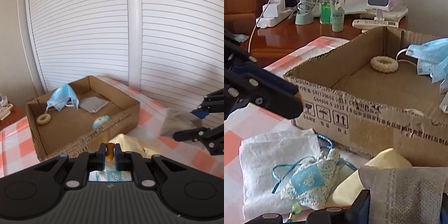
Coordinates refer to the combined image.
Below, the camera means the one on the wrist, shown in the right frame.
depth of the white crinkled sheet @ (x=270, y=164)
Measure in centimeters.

32.3

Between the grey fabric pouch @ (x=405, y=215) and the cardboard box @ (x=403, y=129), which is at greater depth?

cardboard box

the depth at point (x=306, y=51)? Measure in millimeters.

598

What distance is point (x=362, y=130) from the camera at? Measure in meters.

0.317

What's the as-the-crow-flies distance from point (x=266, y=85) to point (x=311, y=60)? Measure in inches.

7.9

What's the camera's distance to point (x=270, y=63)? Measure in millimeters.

797

